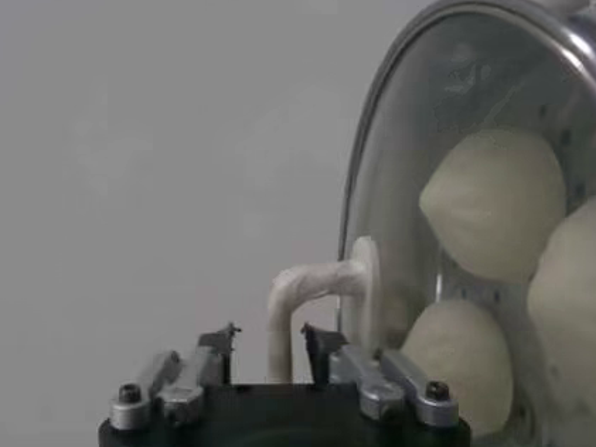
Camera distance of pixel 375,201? The scene depth at pixel 375,201 is 29.3 cm.
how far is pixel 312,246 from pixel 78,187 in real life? Pixel 78,187 and pixel 312,246 sit about 27.9 cm from each other.
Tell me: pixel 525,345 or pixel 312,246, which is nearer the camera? Measured from the camera, the closer of pixel 525,345 and pixel 312,246 is pixel 525,345.
